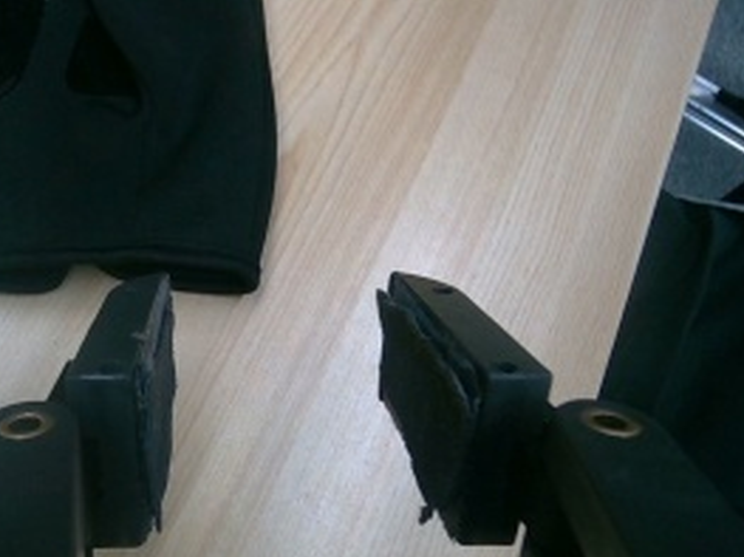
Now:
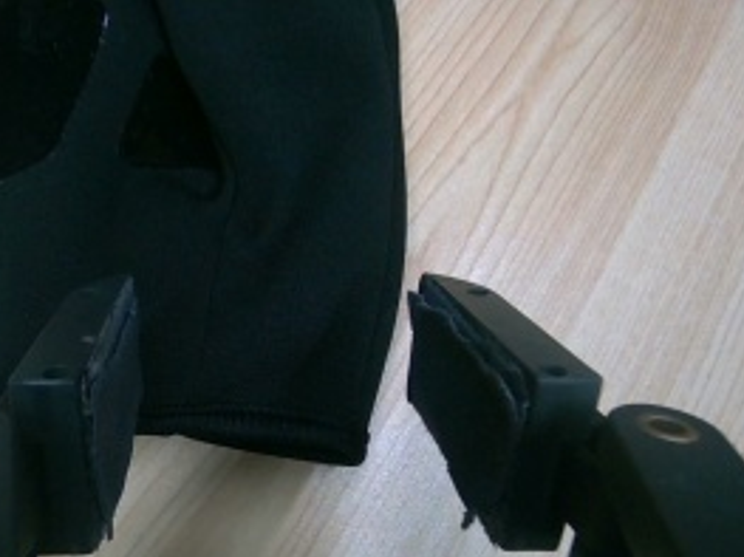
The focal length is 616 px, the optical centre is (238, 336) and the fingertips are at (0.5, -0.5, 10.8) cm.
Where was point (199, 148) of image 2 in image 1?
[123, 82]
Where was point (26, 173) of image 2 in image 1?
[0, 103]
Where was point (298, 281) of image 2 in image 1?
[201, 169]
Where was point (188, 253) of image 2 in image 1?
[121, 156]
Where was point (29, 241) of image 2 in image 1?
[7, 153]
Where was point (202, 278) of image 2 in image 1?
[133, 173]
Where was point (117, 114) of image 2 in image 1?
[61, 62]
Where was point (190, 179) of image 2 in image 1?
[118, 103]
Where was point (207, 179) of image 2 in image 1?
[130, 102]
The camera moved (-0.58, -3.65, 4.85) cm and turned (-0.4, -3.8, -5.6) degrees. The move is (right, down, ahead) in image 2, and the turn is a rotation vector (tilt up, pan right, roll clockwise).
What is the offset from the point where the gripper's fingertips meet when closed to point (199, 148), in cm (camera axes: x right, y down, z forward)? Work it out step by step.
Match in image 1: (123, 82)
Lens distortion: small
Without the rotation = (123, 82) rotated by (0.4, 3.8, 5.6) degrees = (190, 71)
Parallax in y = 71 - 148 = -77 px
Pixels from centre = 71 - 336 = -265 px
Depth = (focal length * move down - pixels from centre * move ahead) / parallax = (616 * (-3.65) - (-265) * 4.85) / (-77) = (-2248.4 - (-1285.25)) / (-77) = -963.15 / (-77) = 12.5 cm
Right of the camera = (x - centre x) * depth / focal length = (199 - 238) * 12.5 / 616 = -0.8 cm
Down from the camera = (y - centre y) * depth / focal length = (148 - 336) * 12.5 / 616 = -3.8 cm
Offset = (right, down, depth) - fingertips = (-0.8, -3.8, 12.5) - (0.5, -0.5, 10.8) = (-1.3, -3.3, 1.7) cm
Is that point where the fingertips would close? no
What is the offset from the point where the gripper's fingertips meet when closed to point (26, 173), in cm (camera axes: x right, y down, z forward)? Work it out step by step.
Match in image 1: (0, 103)
Lens distortion: small
Without the rotation = (0, 103) rotated by (0.4, 3.8, 5.6) degrees = (69, 83)
Parallax in y = 83 - 173 = -90 px
Pixels from centre = 83 - 336 = -253 px
Depth = (focal length * move down - pixels from centre * move ahead) / parallax = (616 * (-3.65) - (-253) * 4.85) / (-90) = (-2248.4 - (-1227.05)) / (-90) = -1021.35 / (-90) = 11.3 cm
Right of the camera = (x - centre x) * depth / focal length = (26 - 238) * 11.3 / 616 = -3.9 cm
Down from the camera = (y - centre y) * depth / focal length = (173 - 336) * 11.3 / 616 = -3.0 cm
Offset = (right, down, depth) - fingertips = (-3.9, -3.0, 11.3) - (0.5, -0.5, 10.8) = (-4.4, -2.5, 0.5) cm
Is that point where the fingertips would close? no
